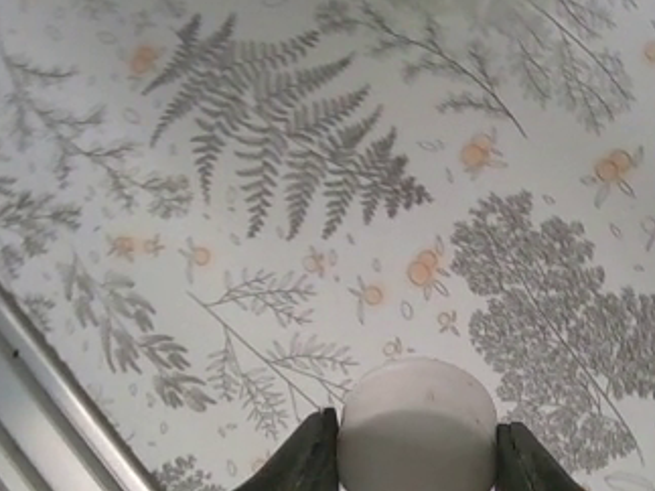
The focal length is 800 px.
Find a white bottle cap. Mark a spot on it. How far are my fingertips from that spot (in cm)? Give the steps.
Where the fingertips would meet: at (420, 436), depth ≈ 14.9 cm
White bottle cap: at (418, 423), depth ≈ 13.5 cm
Forward = object depth - fingertip depth = 13.5 - 14.9 = -1.4 cm
Right of the fingertips ≈ 0.0 cm
Down from the fingertips ≈ -0.4 cm
Total distance = sqrt(forward^2 + right^2 + down^2) = sqrt((-1.4)^2 + 0.0^2 + (-0.4)^2) = 1.5 cm
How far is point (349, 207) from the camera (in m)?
0.379
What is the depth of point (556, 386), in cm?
35.5
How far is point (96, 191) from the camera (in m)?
0.403
